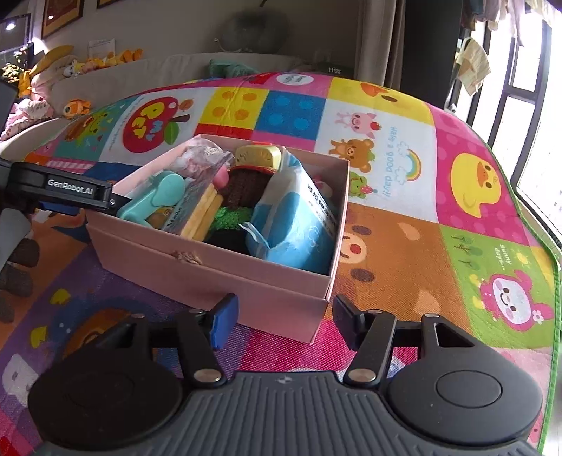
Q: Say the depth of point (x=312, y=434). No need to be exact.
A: 4 cm
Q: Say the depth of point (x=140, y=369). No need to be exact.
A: 5 cm
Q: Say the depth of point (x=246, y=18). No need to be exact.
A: 90 cm
